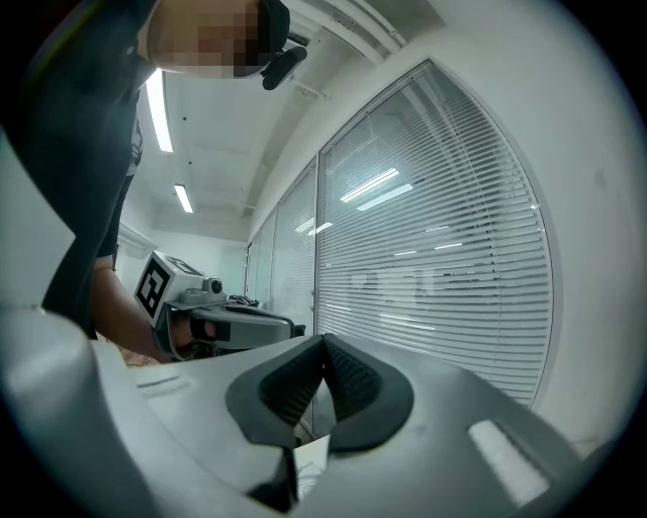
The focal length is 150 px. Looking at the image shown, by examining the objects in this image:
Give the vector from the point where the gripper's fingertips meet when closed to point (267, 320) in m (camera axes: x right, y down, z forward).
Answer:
(-0.050, 0.010, 0.037)

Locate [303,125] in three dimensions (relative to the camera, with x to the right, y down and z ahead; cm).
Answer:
(-26.8, -178.0, 167.6)

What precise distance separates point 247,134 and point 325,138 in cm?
173.1

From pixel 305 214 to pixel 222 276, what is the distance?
4135mm

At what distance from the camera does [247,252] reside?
457.7cm

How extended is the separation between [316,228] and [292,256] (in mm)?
448

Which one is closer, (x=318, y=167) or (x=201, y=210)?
(x=318, y=167)

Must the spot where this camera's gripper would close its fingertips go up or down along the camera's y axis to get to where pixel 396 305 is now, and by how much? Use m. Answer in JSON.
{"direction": "down", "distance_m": 0.133}

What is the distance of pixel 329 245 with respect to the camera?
3.177 ft

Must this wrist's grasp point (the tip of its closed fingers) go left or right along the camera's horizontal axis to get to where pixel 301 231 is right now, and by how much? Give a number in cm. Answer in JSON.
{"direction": "left", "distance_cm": 18.3}

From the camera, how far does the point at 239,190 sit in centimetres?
334.0

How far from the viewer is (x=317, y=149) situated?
4.049ft

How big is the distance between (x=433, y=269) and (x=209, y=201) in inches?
197.82

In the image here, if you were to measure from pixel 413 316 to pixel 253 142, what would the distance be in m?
3.051

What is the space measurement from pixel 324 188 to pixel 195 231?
183.08 inches

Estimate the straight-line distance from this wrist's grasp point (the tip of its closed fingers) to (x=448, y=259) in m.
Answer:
0.527

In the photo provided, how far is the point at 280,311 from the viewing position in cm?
154.9

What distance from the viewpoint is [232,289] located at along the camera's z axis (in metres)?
4.207

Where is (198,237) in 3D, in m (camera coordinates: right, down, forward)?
(-3.717, -0.622, 3.793)

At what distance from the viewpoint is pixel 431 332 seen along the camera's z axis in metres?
0.433

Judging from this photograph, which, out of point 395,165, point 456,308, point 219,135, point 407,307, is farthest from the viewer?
point 219,135

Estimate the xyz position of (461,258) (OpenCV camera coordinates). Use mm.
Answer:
(436, 1, 389)

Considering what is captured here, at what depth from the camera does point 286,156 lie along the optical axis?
2.080 metres

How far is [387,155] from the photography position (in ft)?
2.125

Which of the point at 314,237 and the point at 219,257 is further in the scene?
the point at 219,257

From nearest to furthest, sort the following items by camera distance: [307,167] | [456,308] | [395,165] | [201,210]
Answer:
[456,308] → [395,165] → [307,167] → [201,210]

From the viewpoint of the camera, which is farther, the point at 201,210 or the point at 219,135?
the point at 201,210
